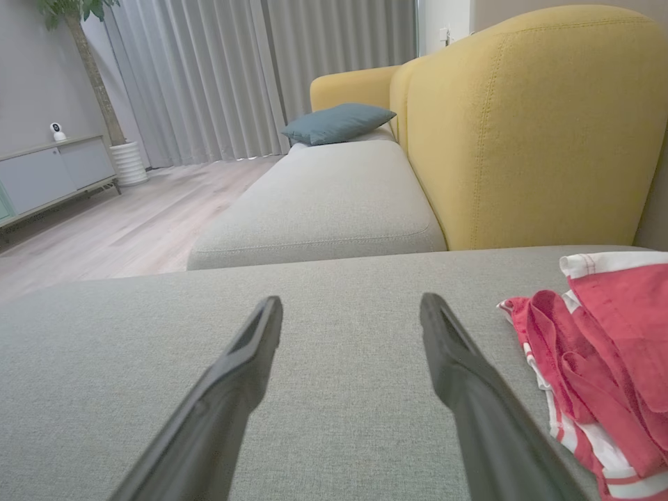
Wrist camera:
Query: How far are point (154, 53) and point (130, 362) from each other in metres? Roughly is fine. Reply in plain English.
Result: The distance separating point (154, 53) and point (130, 362) is roughly 4.2 metres.
Query: Between point (152, 295) and point (154, 53), what's closest to the camera? Reply in plain English.
Result: Measured from the camera, the closer of point (152, 295) and point (154, 53) is point (152, 295).
Query: Which has the lower depth value, point (108, 209) or point (309, 67)? Reply in plain English.
Result: In the comparison between point (108, 209) and point (309, 67), the closer to the camera is point (108, 209).
Query: In this picture, how far from the camera is point (181, 78) in metres? Roughly is fine. Reply in plain English.
Result: From the lens, point (181, 78) is about 3.7 metres away.
Query: Give the depth of point (132, 378) relative to the camera. I need it in metres. Roughly is fine. Reply in plain English.
Result: Measured from the camera, point (132, 378) is 0.3 metres away.
